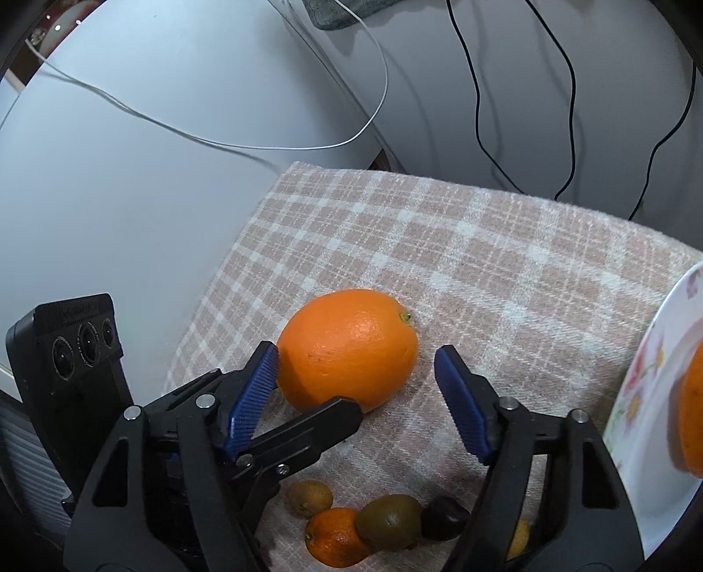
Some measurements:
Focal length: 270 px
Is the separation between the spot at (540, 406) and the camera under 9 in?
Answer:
yes
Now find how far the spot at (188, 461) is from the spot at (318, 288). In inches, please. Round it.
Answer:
approximately 6 in
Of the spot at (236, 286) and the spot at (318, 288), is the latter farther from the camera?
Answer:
no
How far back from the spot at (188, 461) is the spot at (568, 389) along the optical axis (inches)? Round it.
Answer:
approximately 2 in
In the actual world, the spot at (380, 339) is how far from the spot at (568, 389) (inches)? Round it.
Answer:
approximately 4 in
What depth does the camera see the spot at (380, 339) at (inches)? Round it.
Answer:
approximately 4 in
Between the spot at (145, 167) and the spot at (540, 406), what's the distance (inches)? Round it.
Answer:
approximately 15 in
